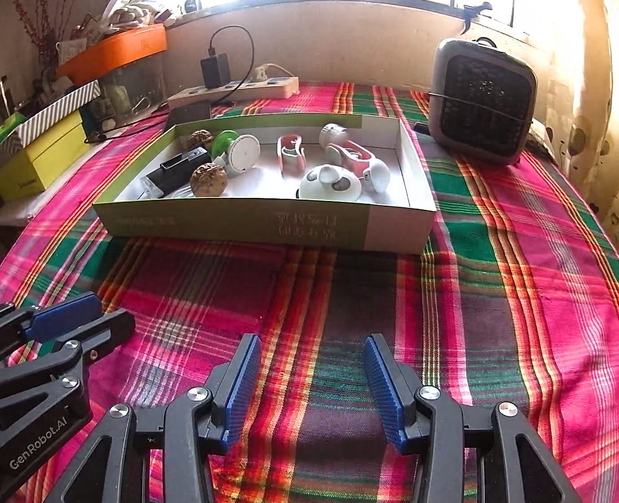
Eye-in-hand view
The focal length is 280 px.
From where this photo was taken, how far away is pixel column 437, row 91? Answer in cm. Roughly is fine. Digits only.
23

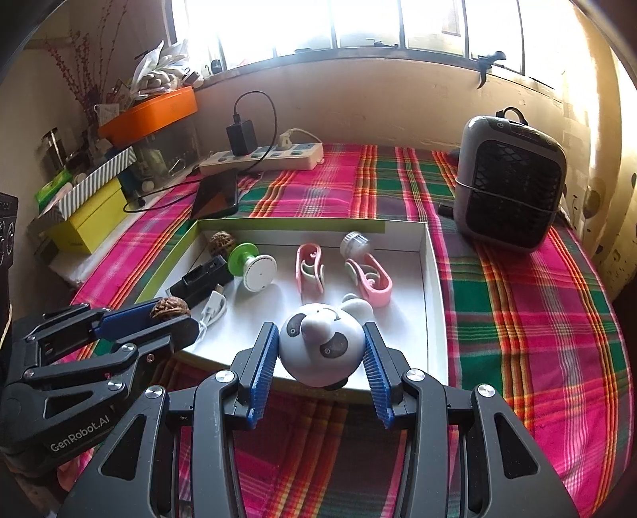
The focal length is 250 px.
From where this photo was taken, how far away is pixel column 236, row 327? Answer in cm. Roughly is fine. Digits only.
19

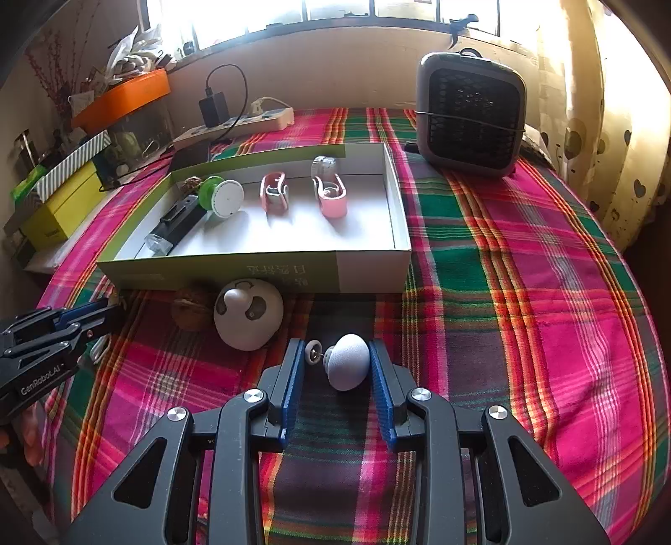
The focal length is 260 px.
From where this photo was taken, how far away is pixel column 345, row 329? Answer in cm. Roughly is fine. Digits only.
14

